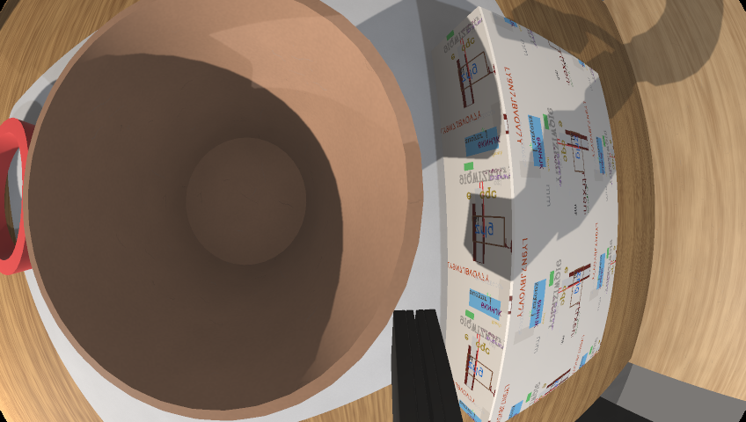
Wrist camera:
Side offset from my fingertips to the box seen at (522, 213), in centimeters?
right by 4.6 centimeters
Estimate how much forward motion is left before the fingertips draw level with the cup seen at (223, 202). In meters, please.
about 0.037 meters
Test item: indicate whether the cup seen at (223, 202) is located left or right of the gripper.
left
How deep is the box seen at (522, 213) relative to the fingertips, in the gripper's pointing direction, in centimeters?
about 3.0 centimeters
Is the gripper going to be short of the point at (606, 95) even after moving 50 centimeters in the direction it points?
nope
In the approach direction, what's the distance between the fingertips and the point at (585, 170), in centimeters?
about 5.4 centimeters
